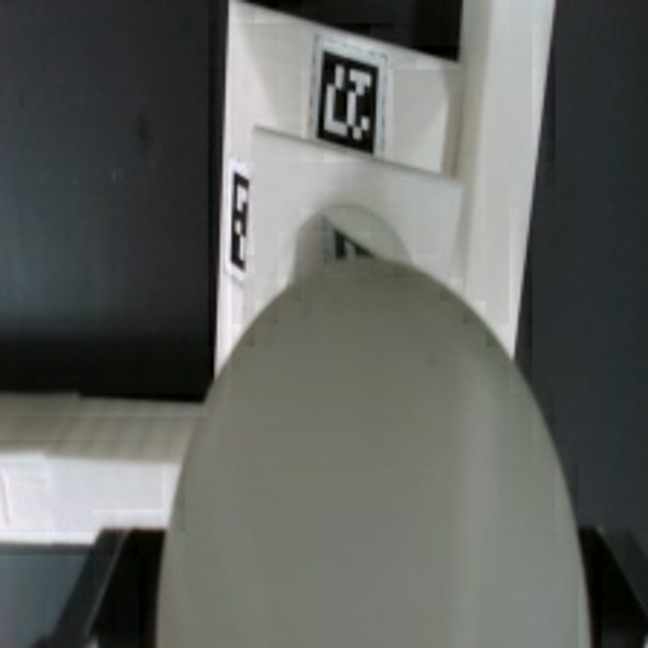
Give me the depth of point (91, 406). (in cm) 18.3 cm
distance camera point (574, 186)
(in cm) 18.7 cm
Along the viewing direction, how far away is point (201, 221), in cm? 18.2 cm
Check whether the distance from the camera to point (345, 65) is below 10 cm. no
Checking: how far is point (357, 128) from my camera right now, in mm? 157 mm
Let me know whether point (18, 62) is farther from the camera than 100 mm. yes
